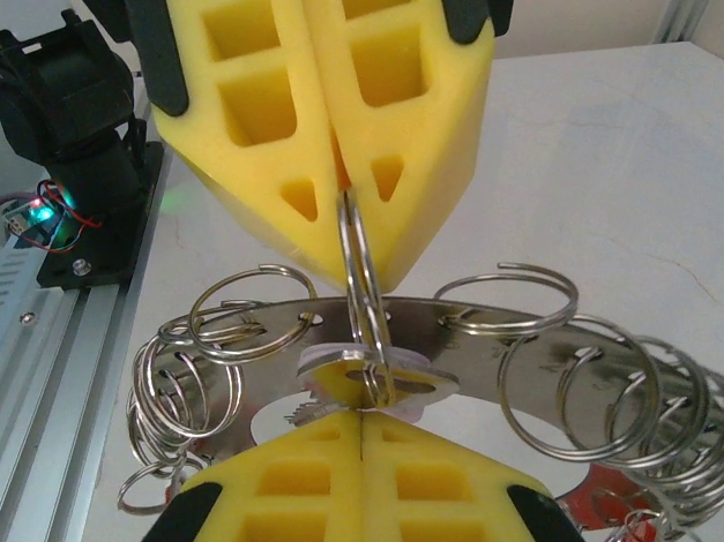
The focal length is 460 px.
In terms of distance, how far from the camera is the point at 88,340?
315 mm

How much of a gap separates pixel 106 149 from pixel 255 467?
0.36 meters

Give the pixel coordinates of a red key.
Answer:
(603, 510)

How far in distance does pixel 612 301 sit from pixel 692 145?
0.833ft

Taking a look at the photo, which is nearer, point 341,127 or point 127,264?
point 341,127

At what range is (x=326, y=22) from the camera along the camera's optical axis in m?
0.07

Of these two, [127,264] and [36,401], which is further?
[127,264]

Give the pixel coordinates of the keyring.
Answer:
(509, 329)

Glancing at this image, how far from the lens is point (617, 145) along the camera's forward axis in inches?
18.16

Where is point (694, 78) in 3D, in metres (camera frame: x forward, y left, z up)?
(0.560, -0.410, 0.237)

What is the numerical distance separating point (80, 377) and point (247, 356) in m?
0.25

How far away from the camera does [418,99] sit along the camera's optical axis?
0.209 ft

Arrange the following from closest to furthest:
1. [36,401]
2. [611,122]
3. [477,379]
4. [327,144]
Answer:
[327,144] → [477,379] → [36,401] → [611,122]

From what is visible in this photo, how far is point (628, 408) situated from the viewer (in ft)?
0.34

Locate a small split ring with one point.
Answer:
(356, 265)

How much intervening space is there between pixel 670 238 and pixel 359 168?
0.39 m

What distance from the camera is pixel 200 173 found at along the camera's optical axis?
69mm

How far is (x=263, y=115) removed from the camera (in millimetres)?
71

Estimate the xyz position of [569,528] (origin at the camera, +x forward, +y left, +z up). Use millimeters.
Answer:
(55, -25, -32)

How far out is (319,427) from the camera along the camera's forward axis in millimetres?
81
